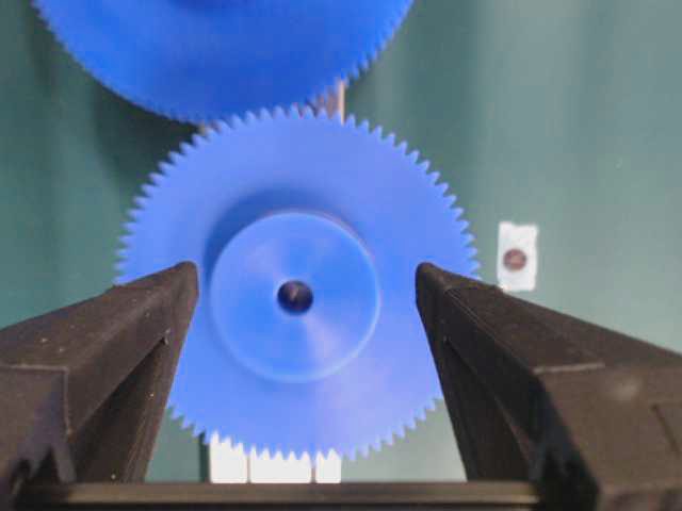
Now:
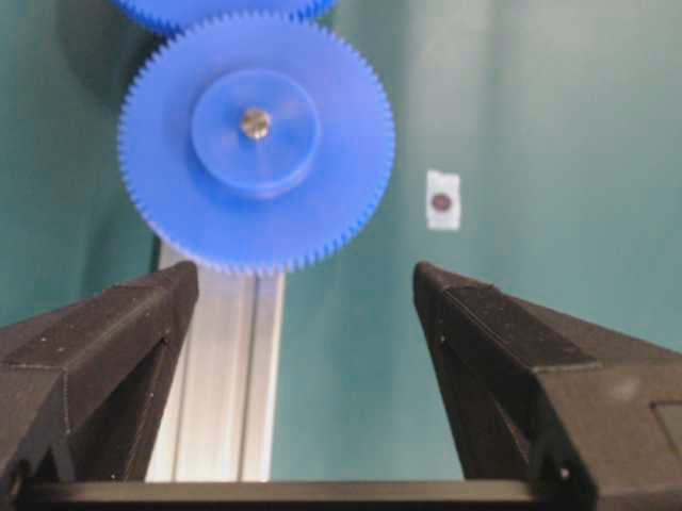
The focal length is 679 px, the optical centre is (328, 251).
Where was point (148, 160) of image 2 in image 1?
hidden
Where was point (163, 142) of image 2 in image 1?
hidden
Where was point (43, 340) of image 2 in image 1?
on the gripper
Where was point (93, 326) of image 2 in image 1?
on the gripper
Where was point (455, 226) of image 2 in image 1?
[530, 286]
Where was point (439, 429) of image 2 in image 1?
hidden
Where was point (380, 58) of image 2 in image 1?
[439, 76]
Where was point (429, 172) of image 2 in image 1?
[501, 225]
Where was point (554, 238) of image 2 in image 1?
[644, 293]
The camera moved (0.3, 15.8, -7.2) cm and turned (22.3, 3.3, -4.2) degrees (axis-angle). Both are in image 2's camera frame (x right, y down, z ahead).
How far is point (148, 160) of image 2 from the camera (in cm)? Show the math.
Match in image 1: hidden, so can't triangulate
Depth by eye ~ 29.7 cm
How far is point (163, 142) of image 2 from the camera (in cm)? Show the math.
Match in image 1: hidden, so can't triangulate
Depth by eye ~ 29.9 cm
